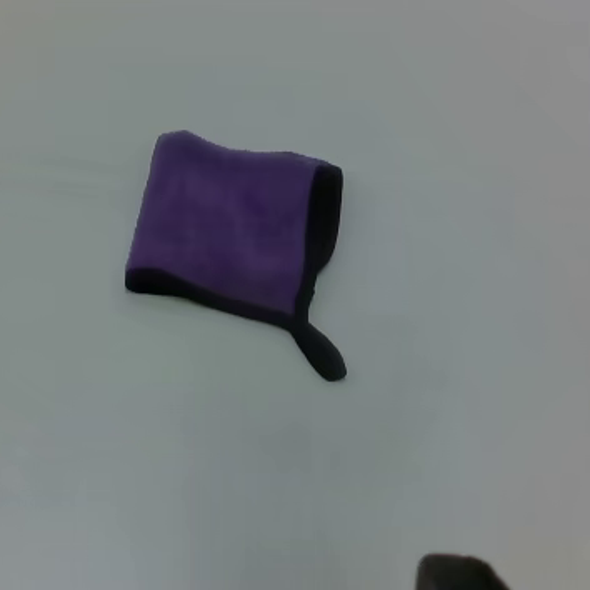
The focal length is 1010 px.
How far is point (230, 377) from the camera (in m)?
0.556
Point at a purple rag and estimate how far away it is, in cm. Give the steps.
Pixel: (237, 227)
Edges: (136, 225), (321, 269)
Size in the image = sqrt((321 - 136)^2 + (269 - 225)^2) = 190 px
Physical size: about 11.0 cm
Depth = focal length * physical size / size in the image = 1010 * 11.0 / 190 = 58.5 cm
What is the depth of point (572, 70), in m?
0.691
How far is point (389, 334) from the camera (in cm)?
57.3
